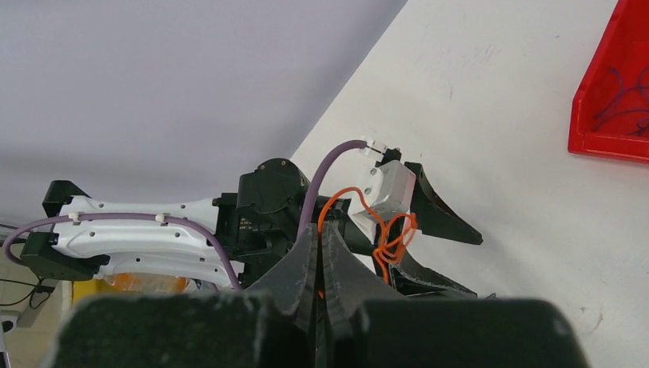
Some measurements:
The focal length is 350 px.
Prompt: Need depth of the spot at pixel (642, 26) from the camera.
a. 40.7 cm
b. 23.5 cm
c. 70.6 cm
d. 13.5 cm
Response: a.

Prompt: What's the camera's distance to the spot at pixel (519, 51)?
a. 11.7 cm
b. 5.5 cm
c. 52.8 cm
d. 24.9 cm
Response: c.

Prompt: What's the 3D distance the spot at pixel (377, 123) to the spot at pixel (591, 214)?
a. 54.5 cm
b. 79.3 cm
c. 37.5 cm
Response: c.

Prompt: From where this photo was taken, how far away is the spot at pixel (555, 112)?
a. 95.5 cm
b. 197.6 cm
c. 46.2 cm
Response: c.

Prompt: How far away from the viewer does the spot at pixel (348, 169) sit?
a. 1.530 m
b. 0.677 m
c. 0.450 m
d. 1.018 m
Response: b.

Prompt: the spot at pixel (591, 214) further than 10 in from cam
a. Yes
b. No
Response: a.

